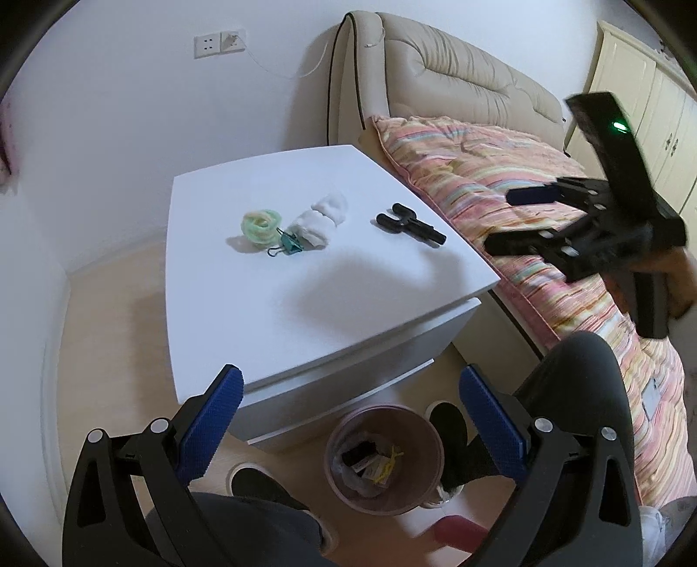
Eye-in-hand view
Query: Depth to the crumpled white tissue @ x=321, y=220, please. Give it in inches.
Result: About 10.3 inches
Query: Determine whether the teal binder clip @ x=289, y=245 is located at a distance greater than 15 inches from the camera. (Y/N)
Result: N
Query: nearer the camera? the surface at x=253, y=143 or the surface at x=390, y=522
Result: The surface at x=390, y=522
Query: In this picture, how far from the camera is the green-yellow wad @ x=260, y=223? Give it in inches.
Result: About 9.6 inches
